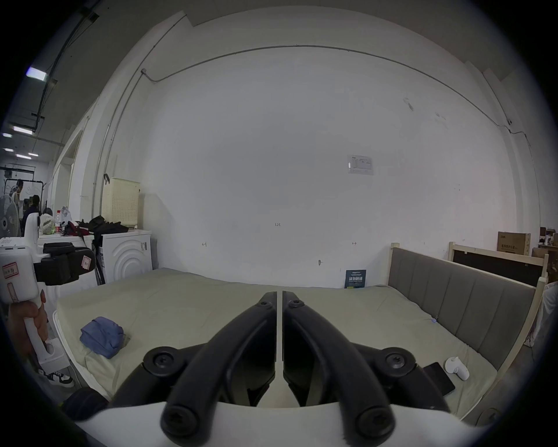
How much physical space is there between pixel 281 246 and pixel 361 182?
2.713 feet

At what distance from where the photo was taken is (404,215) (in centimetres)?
115.0

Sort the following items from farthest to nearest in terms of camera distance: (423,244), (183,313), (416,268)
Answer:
(423,244), (416,268), (183,313)

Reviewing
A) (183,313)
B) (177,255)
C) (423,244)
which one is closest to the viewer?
(183,313)

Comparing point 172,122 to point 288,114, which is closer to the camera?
point 288,114

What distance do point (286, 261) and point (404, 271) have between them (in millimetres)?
879

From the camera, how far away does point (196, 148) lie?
137.4 centimetres

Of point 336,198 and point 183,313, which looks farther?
point 336,198

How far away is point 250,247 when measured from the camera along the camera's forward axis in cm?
130.4

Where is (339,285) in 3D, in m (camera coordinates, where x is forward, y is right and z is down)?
(1.218, 0.483, 0.493)

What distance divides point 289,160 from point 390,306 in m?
1.254

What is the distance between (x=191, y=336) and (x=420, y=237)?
5.815 feet

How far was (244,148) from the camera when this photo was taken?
1.316 m

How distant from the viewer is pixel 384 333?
1.700 ft

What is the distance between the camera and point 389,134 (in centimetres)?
116.1

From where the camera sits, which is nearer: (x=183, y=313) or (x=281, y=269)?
(x=183, y=313)

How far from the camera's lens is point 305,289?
1.166 m

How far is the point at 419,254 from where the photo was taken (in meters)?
0.753

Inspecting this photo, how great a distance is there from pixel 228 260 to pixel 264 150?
0.966m

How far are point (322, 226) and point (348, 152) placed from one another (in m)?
0.661

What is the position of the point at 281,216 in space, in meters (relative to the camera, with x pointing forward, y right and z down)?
(1.277, 0.020, -0.053)

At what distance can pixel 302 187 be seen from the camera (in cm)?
126.0

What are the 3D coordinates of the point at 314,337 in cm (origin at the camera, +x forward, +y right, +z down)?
(6.0, 1.5, 5.0)
